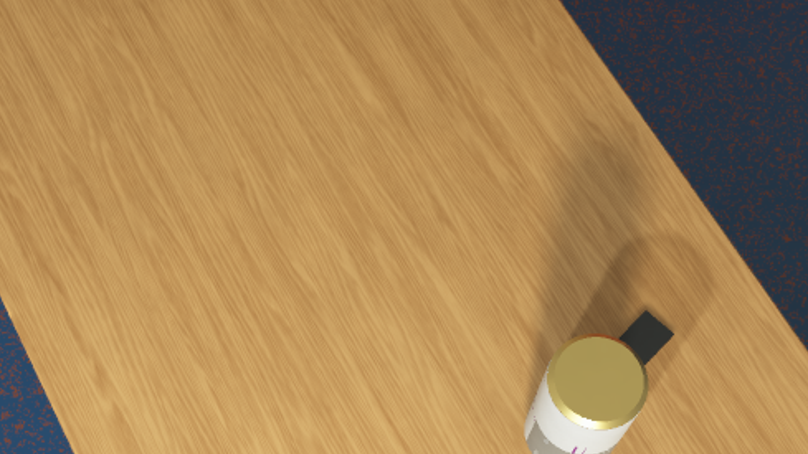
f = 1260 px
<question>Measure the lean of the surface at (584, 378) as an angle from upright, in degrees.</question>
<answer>90°</answer>
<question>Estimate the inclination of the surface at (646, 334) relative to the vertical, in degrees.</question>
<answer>90°</answer>
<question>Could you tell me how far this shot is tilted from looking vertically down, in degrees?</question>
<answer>26°</answer>
